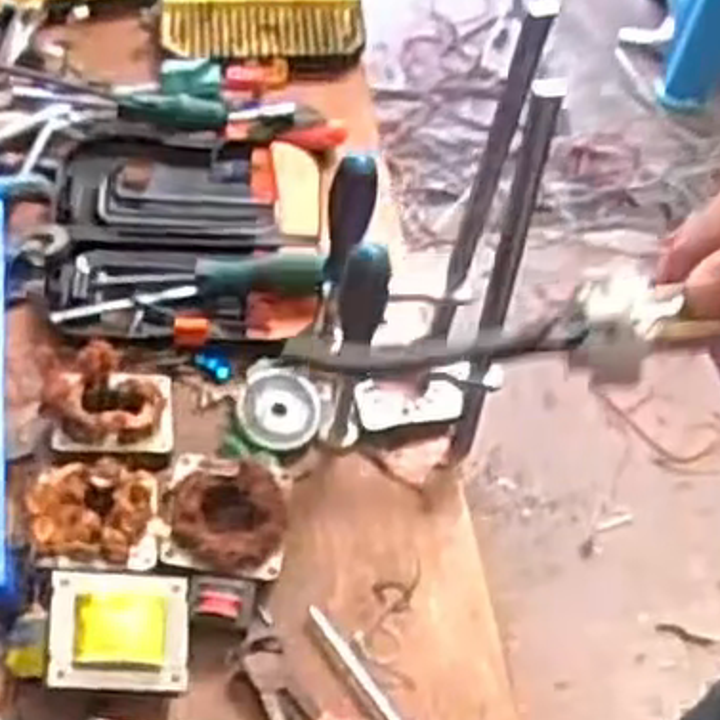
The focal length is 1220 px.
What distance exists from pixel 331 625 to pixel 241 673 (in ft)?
0.234

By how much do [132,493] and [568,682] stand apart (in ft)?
2.981

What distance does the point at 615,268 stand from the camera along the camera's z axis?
6.778 ft

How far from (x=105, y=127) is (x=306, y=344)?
0.973 feet

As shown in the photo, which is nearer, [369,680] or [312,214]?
[369,680]

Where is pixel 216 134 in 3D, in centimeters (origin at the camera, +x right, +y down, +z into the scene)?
(-12.5, -19.5, 106.2)

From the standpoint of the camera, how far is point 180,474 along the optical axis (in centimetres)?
84.9

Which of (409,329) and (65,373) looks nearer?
(65,373)

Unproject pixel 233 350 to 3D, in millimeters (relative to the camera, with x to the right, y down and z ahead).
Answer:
(-98, -7, 943)

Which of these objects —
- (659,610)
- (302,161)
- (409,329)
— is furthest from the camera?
(659,610)

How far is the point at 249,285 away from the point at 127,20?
0.358m

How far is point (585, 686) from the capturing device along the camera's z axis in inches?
61.19

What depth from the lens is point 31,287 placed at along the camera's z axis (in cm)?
96.6

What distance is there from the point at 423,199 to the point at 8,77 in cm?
114.0

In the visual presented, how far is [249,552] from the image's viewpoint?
0.809m

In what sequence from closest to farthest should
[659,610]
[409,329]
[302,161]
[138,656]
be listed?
[138,656] < [409,329] < [302,161] < [659,610]

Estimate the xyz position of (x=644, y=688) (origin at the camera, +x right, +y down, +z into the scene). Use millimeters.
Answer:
(352, 410, 1552)

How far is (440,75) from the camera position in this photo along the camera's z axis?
7.788ft

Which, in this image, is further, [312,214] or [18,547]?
[312,214]

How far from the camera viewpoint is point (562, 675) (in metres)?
1.554

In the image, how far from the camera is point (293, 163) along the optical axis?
3.449ft

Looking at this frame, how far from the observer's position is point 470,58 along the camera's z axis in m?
2.407

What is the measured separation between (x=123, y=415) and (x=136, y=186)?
263 mm
